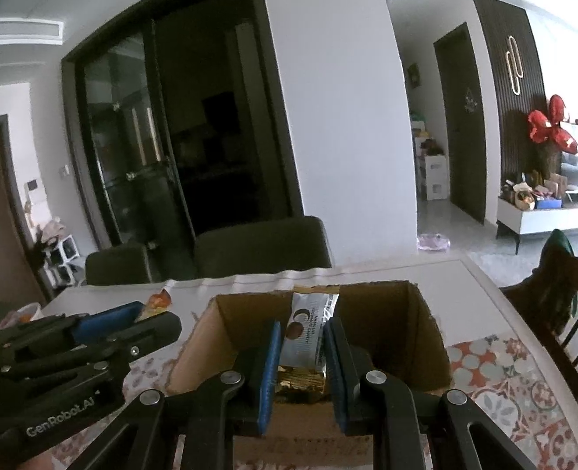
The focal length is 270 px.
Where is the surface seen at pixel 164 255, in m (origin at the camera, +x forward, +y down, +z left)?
(1.770, 0.135, 0.887)

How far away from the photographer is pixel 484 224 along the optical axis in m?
2.260

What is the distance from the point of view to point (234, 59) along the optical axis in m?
1.313

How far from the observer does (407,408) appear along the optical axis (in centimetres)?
5.7

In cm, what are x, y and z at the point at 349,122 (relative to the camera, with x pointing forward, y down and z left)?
(119.4, -54.3, -28.2)

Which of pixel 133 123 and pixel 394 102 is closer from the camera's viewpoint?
pixel 394 102

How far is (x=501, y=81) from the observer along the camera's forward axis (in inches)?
58.00

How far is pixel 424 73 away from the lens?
2.893 m

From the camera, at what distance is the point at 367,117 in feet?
3.850

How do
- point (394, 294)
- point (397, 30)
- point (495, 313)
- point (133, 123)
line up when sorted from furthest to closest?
point (397, 30) → point (133, 123) → point (495, 313) → point (394, 294)

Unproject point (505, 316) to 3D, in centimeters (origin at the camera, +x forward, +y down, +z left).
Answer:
(33.9, 13.4, -37.2)

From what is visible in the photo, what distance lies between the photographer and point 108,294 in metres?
0.724

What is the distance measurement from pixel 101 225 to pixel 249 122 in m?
1.318

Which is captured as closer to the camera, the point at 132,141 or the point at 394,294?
the point at 394,294

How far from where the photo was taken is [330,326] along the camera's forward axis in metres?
0.109

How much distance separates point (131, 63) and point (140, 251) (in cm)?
137.9

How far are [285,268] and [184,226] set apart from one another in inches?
46.62

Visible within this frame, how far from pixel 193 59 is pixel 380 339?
1.700 metres

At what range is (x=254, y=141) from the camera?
1.474 m

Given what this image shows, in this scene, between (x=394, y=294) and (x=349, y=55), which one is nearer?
(x=394, y=294)

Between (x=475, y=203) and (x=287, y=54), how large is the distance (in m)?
2.465

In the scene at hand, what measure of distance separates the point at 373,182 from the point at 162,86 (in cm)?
136.5

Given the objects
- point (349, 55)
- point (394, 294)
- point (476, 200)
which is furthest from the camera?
point (476, 200)
